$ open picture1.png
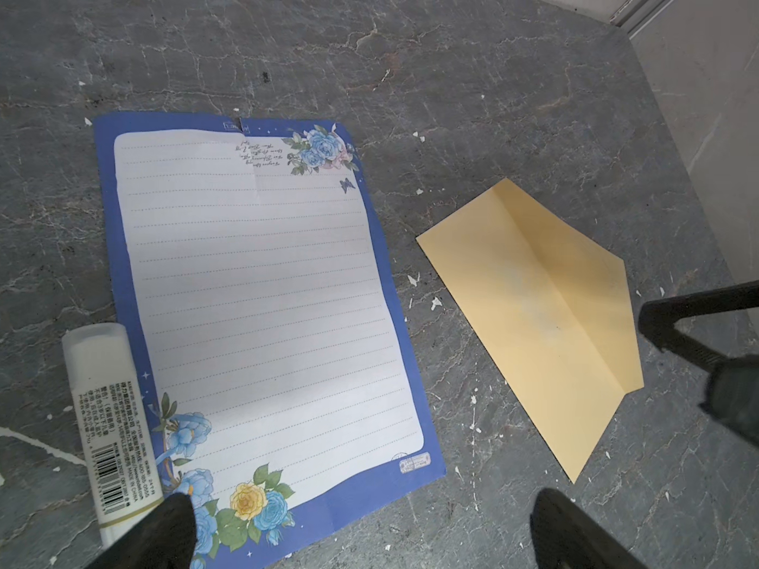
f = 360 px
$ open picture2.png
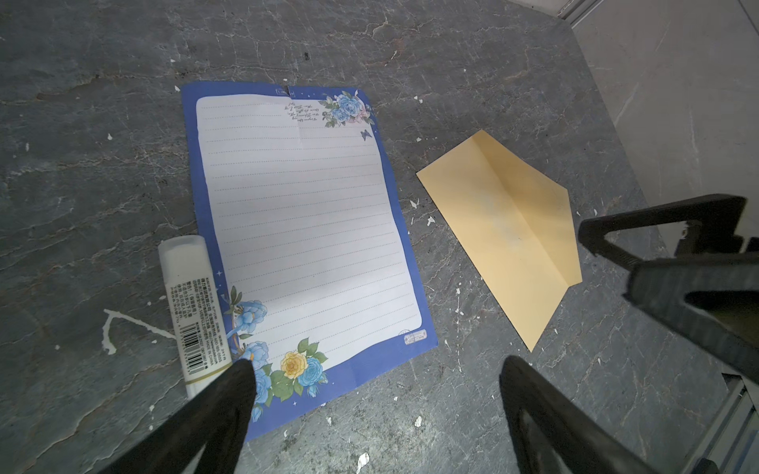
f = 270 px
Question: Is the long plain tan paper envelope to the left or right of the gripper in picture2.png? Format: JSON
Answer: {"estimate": "right"}

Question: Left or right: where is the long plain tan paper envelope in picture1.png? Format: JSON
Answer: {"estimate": "right"}

